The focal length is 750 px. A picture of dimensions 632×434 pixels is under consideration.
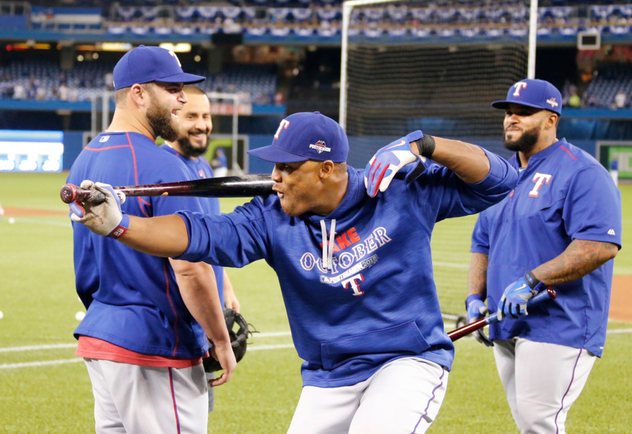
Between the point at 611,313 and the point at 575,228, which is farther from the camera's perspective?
the point at 611,313

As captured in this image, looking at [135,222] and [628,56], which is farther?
[628,56]

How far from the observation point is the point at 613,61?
41.8m

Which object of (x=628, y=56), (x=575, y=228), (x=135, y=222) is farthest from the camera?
(x=628, y=56)

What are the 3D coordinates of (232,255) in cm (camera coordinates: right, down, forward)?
(-33, 15, 297)

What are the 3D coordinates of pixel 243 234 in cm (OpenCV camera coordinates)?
(-29, 7, 303)

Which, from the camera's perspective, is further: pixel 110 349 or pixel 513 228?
pixel 513 228

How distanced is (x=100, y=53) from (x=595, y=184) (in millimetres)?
46769

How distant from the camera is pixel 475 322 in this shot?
161 inches

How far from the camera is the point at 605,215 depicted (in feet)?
12.6

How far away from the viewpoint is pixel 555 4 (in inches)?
1644

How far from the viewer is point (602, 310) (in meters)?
3.98

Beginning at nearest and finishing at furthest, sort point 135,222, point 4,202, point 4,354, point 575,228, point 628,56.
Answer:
point 135,222
point 575,228
point 4,354
point 4,202
point 628,56

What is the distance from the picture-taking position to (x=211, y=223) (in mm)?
2932

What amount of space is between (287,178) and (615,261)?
38.6 feet

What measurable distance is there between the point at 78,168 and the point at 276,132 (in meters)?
0.88

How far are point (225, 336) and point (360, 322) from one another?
641 mm

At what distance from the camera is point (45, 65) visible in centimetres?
4631

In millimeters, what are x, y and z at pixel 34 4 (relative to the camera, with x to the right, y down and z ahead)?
(-17412, -13143, 46312)

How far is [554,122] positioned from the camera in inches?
172

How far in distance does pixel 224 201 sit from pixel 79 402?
20.2 metres

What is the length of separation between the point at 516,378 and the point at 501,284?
53 centimetres

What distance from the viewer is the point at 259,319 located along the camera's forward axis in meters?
8.53
